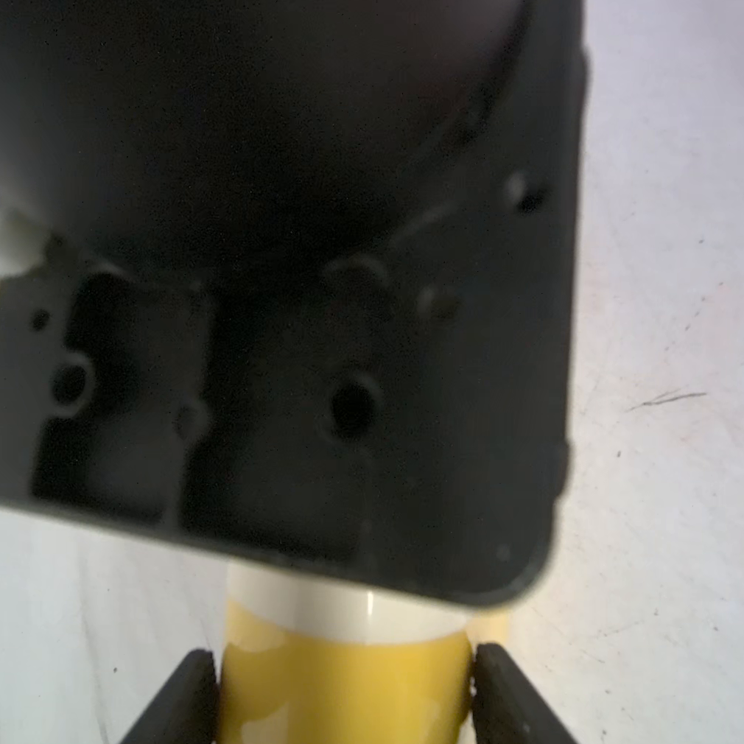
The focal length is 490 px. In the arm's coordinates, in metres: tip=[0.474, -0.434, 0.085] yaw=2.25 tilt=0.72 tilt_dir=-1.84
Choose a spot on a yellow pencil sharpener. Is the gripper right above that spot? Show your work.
Yellow pencil sharpener: pixel (344, 712)
Spot straight below the gripper: (316, 663)
Offset right in the image ≈ 0.015 m
Offset up in the image ≈ 0.002 m
Image right, in the arm's axes = (cos(yaw), sin(yaw)) = (cos(2.25), sin(2.25)) = (-0.628, 0.778)
Image up, in the arm's axes = (-sin(yaw), cos(yaw)) = (-0.778, -0.628)
Move = offset right × image right + offset up × image up = 0.015 × (-0.628, 0.778) + 0.002 × (-0.778, -0.628) = (-0.011, 0.010) m
Goal = tip + move = (0.474, -0.434) + (-0.011, 0.010) = (0.463, -0.424) m
Distance to move = √((-0.011)² + 0.010²) = 0.015 m
Lined up (within 0.02 m)? 0.015 < 0.02, so yes
